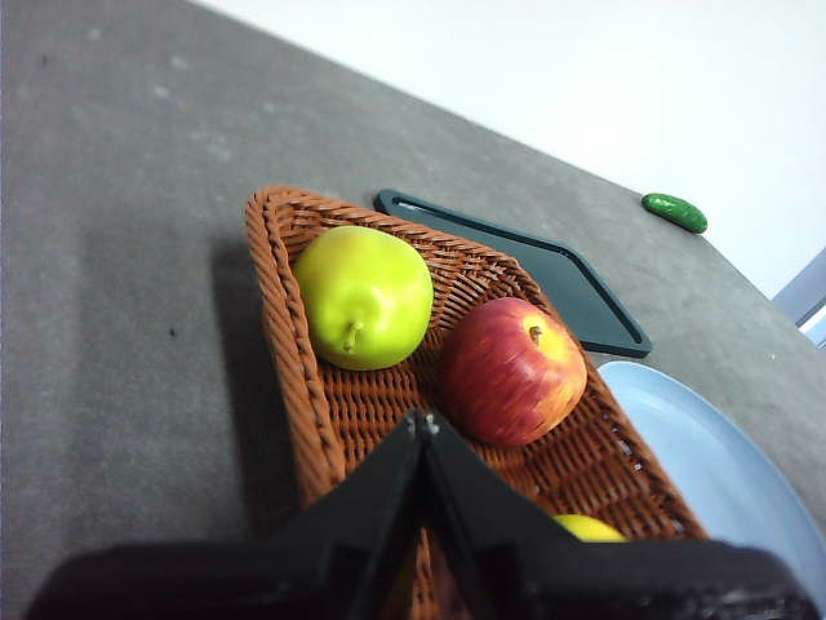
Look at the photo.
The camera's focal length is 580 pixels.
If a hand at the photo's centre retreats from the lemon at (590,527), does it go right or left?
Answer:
left
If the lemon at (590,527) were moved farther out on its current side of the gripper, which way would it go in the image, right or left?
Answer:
right
